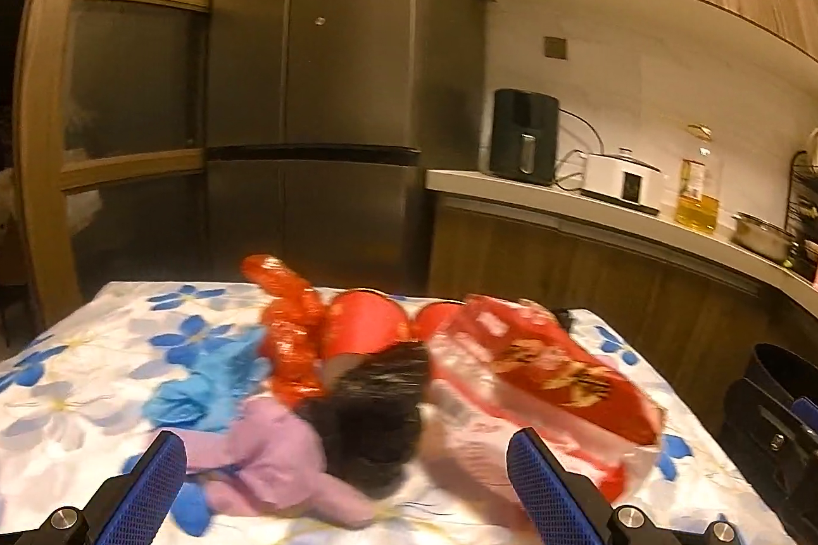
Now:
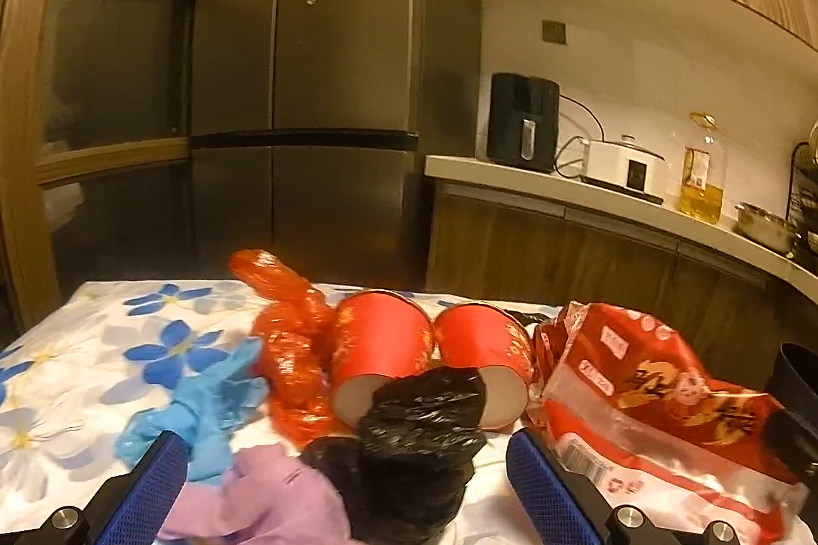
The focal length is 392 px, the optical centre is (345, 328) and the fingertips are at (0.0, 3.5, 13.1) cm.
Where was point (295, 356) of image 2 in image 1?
[293, 341]
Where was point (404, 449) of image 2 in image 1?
[363, 396]
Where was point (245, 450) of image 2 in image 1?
[248, 402]
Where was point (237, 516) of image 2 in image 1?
[238, 450]
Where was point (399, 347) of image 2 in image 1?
[377, 334]
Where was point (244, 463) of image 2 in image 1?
[245, 410]
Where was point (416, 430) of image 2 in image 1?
[377, 386]
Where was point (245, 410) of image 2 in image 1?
[251, 383]
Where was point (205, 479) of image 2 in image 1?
[216, 430]
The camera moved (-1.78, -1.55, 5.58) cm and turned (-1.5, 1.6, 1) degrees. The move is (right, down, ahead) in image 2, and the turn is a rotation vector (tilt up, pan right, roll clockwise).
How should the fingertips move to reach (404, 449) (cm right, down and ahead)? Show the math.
Match in image 1: (363, 396)
Lens distortion: small
Corrected for the turn = (363, 396) rotated by (1.5, -1.6, -1) degrees = (353, 385)
Shift in y = 385 − 449 = -64 px
Pixels from centre = 385 − 328 = 57 px
Depth = (focal length × move down − pixels from centre × move ahead) ÷ shift = (392 × (-1.55) − 57 × 5.58) ÷ (-64) = (-607.6 − 318.06) ÷ (-64) = -925.66 ÷ (-64) = 14.5 cm
Right of the camera ≈ 2.3 cm
Down from the camera ≈ 4.7 cm
From the fingertips = (right, down, depth) − fingertips = (2.3, 4.7, 14.5) − (0.0, 3.5, 13.1) = (2.3, 1.2, 1.4) cm
Between the fingers? maybe
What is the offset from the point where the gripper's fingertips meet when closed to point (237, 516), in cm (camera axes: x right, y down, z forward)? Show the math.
Match in image 1: (238, 450)
Lens distortion: too large to triangulate
Depth ≈ 14.3 cm
Right of the camera ≈ -4.5 cm
Down from the camera ≈ 7.7 cm
From the fingertips = (right, down, depth) − fingertips = (-4.5, 7.7, 14.3) − (0.0, 3.5, 13.1) = (-4.5, 4.2, 1.2) cm
Between the fingers? no
